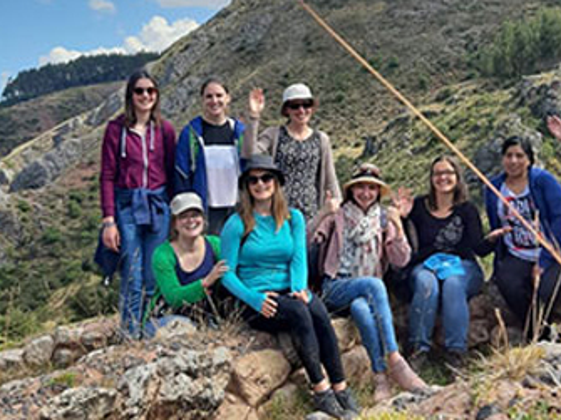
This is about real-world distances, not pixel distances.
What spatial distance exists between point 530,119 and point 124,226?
38.5 metres

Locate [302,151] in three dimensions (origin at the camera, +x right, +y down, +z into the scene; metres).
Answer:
(0.22, -0.56, 5.69)

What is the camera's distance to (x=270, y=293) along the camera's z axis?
5.06 m

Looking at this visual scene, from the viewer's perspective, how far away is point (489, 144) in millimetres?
34776

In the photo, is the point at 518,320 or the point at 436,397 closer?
the point at 436,397

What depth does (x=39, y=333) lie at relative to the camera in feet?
26.9

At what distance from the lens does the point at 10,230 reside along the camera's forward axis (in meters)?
66.3

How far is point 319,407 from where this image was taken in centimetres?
491

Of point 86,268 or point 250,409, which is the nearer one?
point 250,409

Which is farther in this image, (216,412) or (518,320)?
(518,320)

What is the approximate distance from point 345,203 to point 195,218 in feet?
4.71

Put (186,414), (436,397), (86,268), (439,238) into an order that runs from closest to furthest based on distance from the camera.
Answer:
(436,397) → (186,414) → (439,238) → (86,268)

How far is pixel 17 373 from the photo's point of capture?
20.6 ft

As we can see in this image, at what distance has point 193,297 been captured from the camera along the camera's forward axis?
536cm

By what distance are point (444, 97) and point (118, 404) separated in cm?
5874

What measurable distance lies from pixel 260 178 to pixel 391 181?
35876 mm

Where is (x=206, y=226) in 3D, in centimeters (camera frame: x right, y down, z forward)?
(-72, 17, 611)

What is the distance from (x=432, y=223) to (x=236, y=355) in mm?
2237

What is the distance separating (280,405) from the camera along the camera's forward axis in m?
5.28

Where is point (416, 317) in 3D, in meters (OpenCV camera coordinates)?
(1.28, 1.01, 5.49)

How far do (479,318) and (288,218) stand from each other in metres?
2.60

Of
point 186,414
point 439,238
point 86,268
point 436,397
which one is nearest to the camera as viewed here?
point 436,397

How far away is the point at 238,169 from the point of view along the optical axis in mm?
5758
